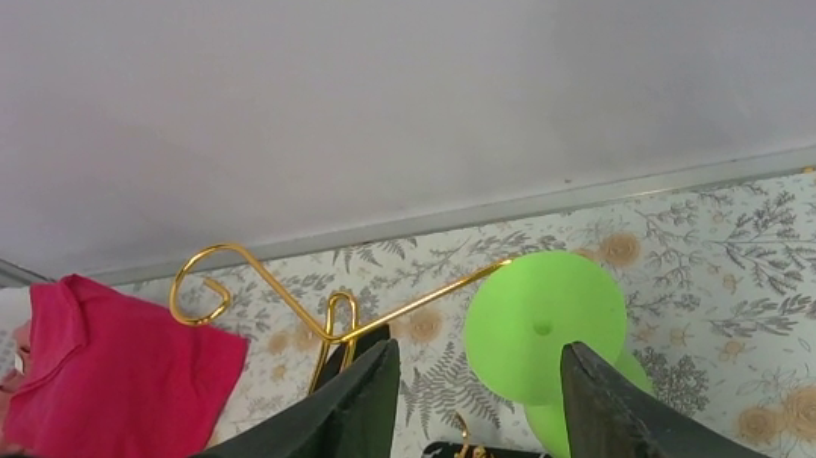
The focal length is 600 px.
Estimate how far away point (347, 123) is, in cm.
56.6
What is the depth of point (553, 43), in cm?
47.3
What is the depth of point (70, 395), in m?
0.605
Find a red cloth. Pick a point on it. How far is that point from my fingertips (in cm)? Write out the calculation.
Where the fingertips would meet: at (481, 351), depth ≈ 14.9 cm
Red cloth: at (123, 392), depth ≈ 62.8 cm
Forward = object depth − fingertip depth = 62.8 − 14.9 = 47.9 cm
Right of the fingertips ≈ -38.5 cm
Down from the fingertips ≈ 10.5 cm
Distance = √(forward² + right² + down²) = √(47.9² + (-38.5)² + 10.5²) = 62.3 cm
